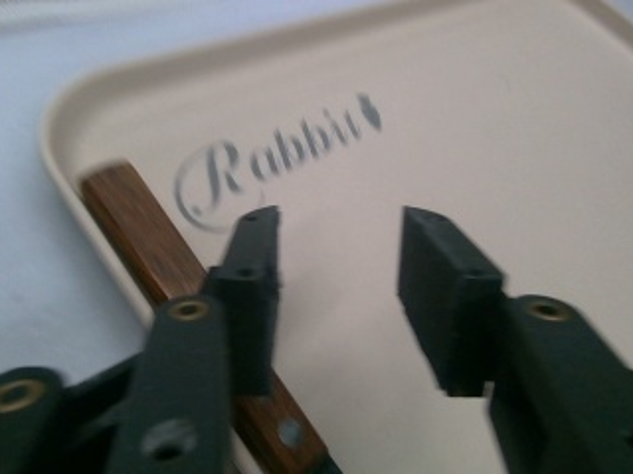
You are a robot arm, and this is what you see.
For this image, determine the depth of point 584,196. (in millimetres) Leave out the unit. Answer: 204
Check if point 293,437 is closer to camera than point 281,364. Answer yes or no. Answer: Yes.
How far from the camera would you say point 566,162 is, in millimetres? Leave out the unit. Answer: 213
